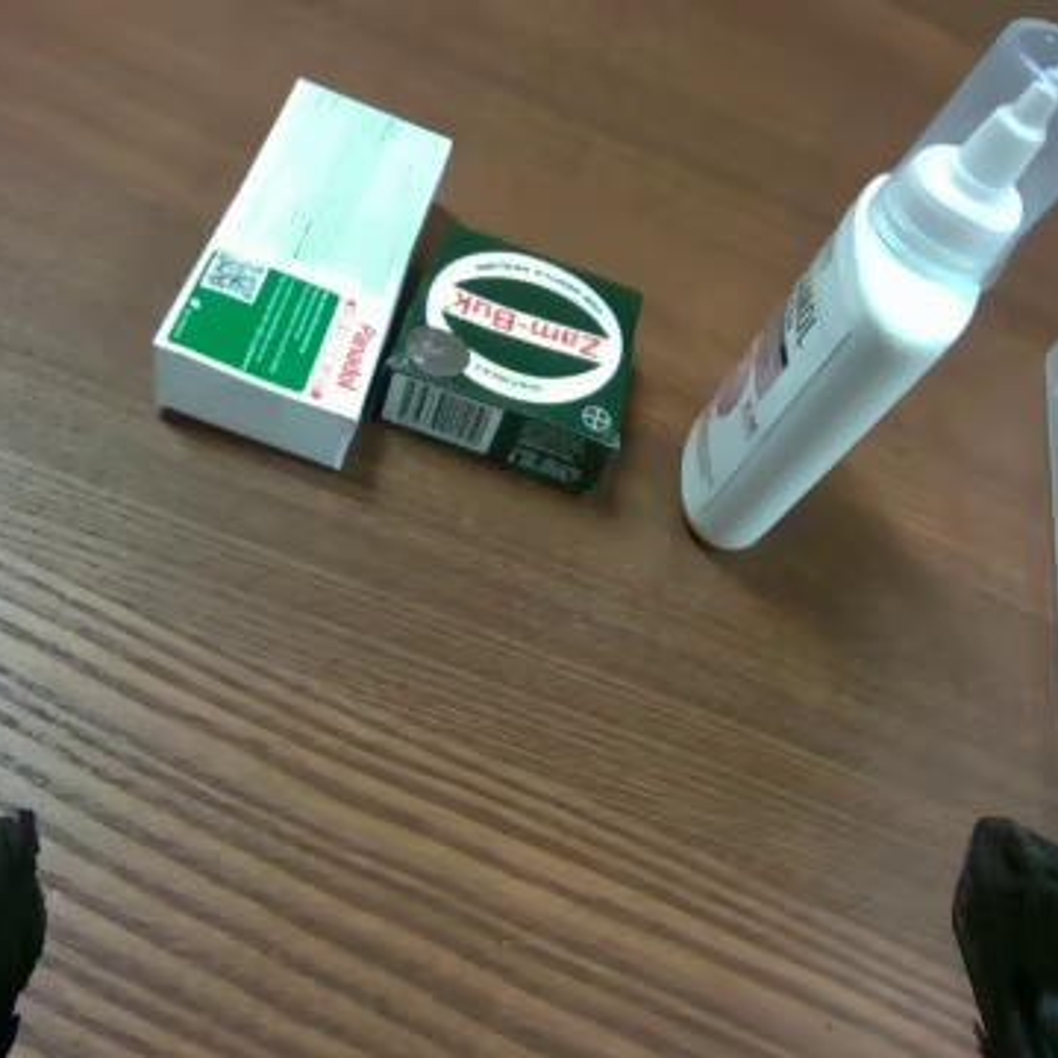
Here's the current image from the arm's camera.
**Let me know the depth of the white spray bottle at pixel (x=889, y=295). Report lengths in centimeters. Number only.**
20.0

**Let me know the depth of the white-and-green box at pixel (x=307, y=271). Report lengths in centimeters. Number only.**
24.8

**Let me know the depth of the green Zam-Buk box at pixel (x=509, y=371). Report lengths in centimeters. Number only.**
25.3

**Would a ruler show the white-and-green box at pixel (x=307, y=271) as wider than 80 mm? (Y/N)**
N

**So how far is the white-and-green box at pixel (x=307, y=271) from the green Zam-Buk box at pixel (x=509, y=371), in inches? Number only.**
2.3

